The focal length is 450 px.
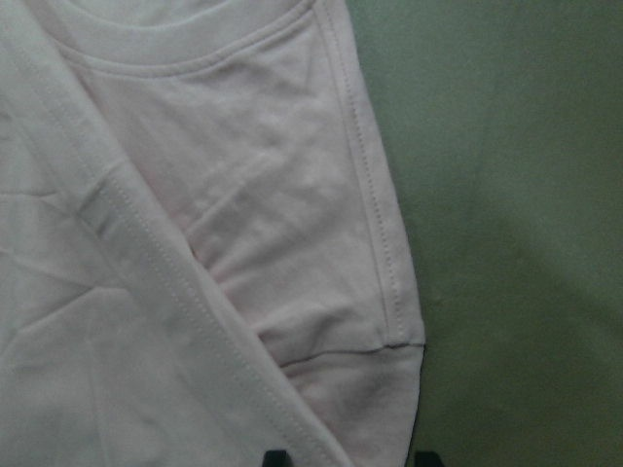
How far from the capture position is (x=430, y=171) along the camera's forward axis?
0.157 meters

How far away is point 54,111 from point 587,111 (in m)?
0.193

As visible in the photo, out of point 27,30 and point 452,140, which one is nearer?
point 452,140

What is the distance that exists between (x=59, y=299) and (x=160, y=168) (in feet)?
0.203

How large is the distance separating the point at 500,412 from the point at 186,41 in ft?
0.572

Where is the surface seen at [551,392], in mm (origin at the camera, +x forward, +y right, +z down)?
(145, 77, 52)

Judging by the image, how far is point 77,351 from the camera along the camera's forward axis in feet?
0.546

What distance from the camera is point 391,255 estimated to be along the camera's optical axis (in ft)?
0.510

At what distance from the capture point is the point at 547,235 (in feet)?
0.490

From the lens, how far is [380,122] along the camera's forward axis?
161mm

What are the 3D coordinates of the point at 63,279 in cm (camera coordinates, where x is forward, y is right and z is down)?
(17.0, -9.4, 1.8)

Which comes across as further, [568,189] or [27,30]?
[27,30]

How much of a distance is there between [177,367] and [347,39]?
0.134 meters

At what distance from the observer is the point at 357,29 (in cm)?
16.5

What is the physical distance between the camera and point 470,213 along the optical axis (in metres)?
0.154

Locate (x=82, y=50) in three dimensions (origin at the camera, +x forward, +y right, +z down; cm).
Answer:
(18.0, -9.2, -7.3)

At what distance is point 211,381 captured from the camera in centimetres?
15.8

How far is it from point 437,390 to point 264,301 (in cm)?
6.6

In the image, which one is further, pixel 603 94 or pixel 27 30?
pixel 27 30

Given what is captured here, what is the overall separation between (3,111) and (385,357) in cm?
17.6

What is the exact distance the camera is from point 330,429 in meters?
0.153
